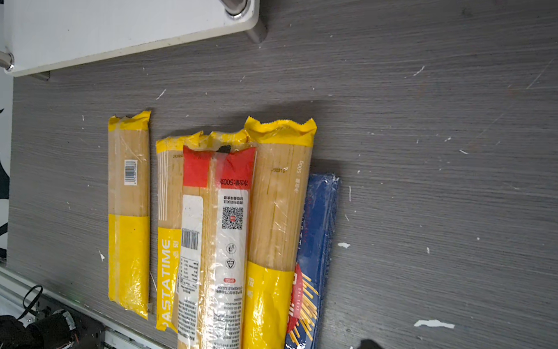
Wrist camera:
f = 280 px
Need to know if the point at (334, 61) is further from the camera than the point at (7, 277). Write 1 for yes and 0 for no. Answer: 0
I need the actual distance from the point at (35, 121) to the point at (231, 197), not the on-screen one. [millimeters] Answer: ~542 millimetres
the camera and the point at (35, 121) more than 200 millimetres apart? Write 1 for yes and 0 for no. Answer: 1
Who's closer to the camera, the point at (168, 121) or the point at (231, 197)? Answer: The point at (231, 197)
From this vantage point, how far off is the point at (141, 340)? [millimeters] Answer: ~424 millimetres
How far is the point at (441, 130) from me, looking through this camera? [millimeters] Answer: ~319 millimetres
